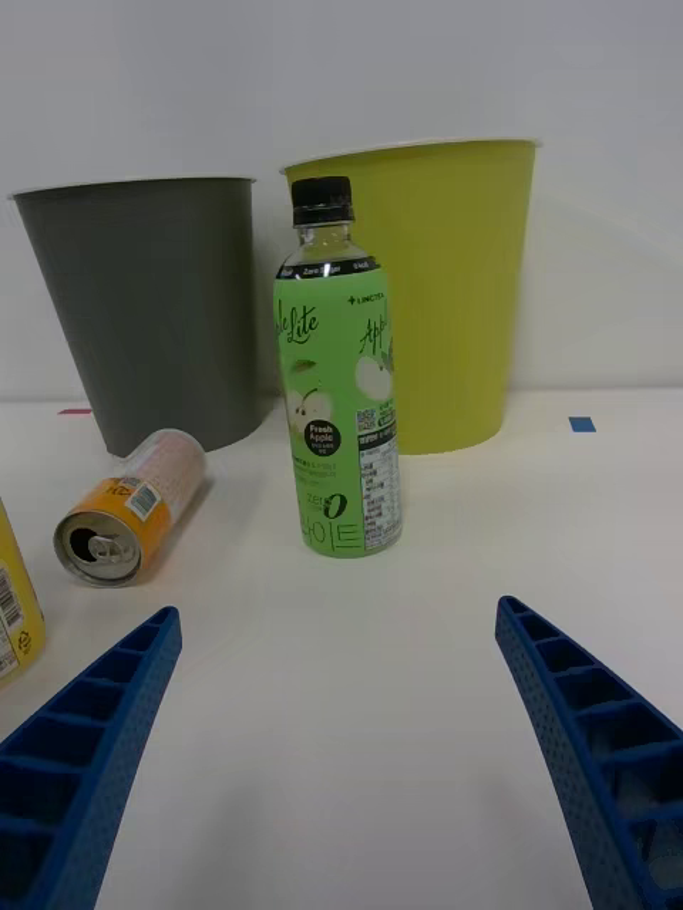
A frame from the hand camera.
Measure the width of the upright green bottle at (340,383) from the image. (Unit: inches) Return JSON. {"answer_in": 2}
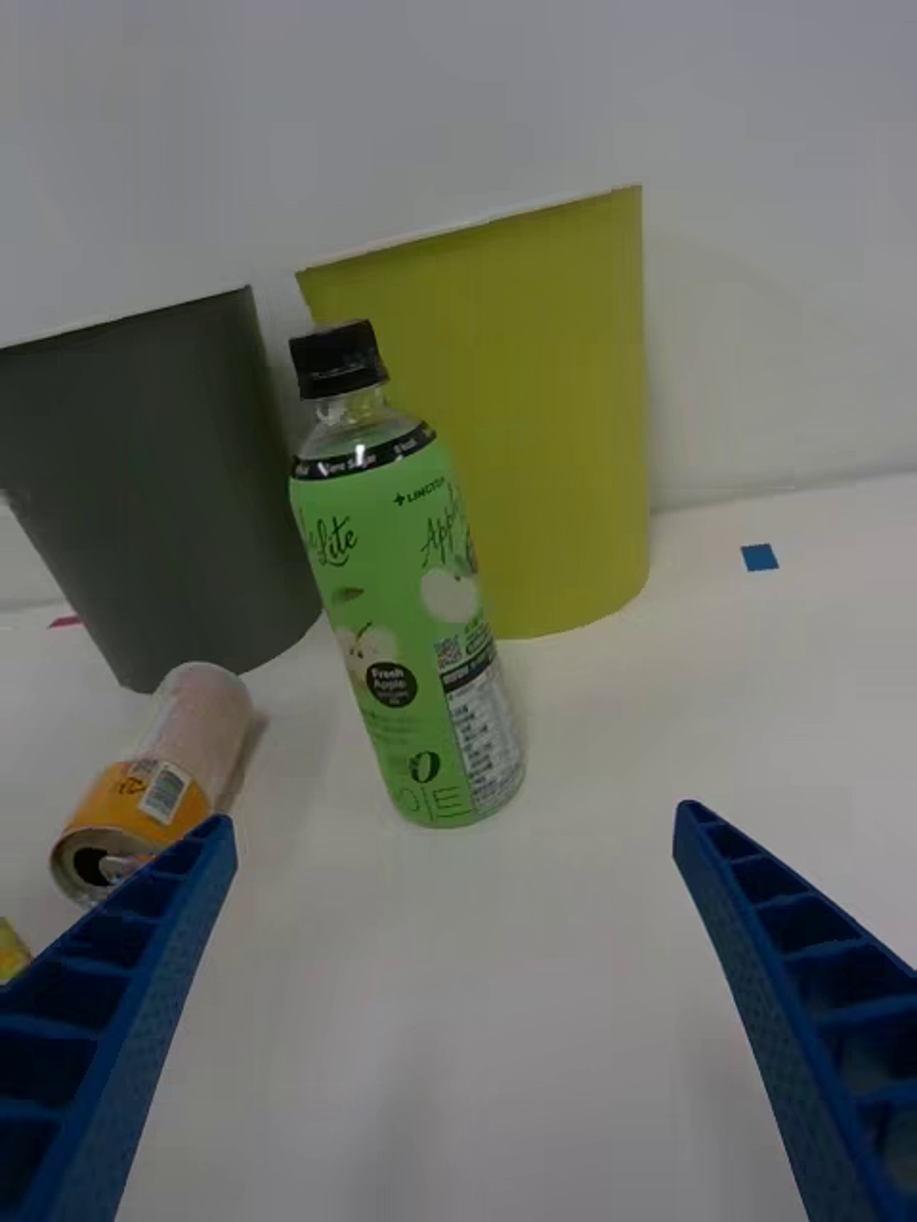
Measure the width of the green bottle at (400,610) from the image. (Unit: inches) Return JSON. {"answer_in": 2}
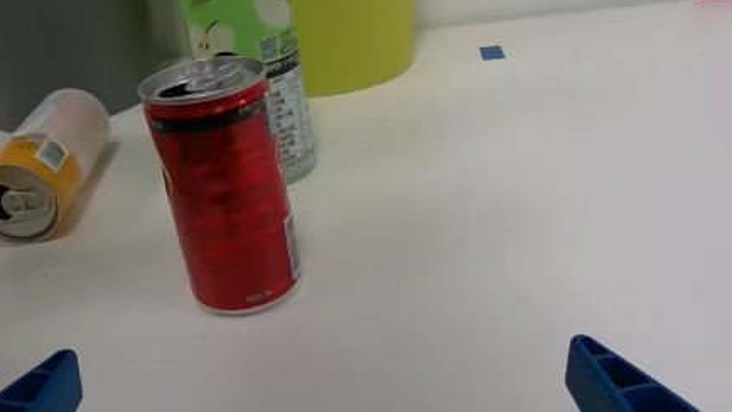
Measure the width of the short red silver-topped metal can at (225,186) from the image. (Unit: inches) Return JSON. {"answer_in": 2}
